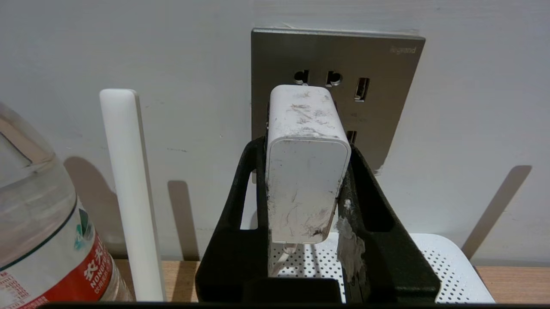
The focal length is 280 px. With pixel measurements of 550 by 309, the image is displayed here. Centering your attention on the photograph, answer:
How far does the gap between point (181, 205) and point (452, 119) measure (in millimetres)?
205

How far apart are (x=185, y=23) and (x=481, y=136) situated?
0.672 feet

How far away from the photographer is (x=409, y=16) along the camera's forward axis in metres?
0.152

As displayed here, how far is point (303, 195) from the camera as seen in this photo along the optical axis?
109mm

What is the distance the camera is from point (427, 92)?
6.99 inches

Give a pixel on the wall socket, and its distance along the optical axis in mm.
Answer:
(370, 65), 153 mm

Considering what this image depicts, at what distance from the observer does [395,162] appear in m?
0.206

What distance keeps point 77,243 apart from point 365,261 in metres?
0.138

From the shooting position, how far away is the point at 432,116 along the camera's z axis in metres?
0.186

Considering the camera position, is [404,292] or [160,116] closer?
[404,292]

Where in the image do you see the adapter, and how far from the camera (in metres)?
(304, 165), 0.100 metres

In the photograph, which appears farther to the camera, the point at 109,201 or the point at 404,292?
the point at 109,201

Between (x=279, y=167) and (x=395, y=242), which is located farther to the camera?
(x=279, y=167)

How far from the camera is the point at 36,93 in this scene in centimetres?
17.0

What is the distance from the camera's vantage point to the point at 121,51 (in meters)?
0.157

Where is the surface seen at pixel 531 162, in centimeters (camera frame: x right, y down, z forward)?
(19.1, 0.4, 20.9)

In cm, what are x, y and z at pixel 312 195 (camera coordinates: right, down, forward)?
(1.4, 1.5, 10.9)

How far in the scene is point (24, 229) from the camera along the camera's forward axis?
0.116 metres

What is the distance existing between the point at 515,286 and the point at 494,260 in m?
0.030
